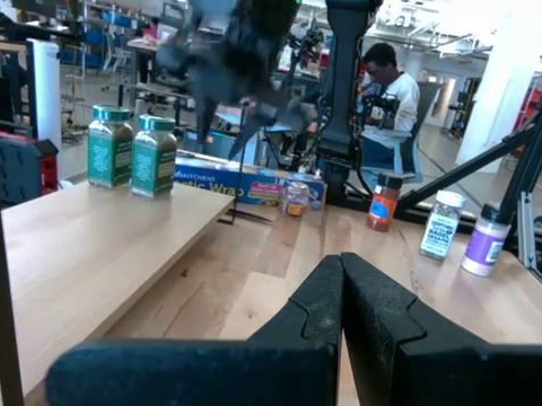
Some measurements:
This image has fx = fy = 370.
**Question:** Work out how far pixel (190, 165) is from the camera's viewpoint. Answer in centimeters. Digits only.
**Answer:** 66.0

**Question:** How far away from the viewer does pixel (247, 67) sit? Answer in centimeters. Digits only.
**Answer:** 37.2

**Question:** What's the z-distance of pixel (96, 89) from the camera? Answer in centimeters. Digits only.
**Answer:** 382.3

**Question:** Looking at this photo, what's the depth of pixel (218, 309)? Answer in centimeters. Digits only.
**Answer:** 38.3

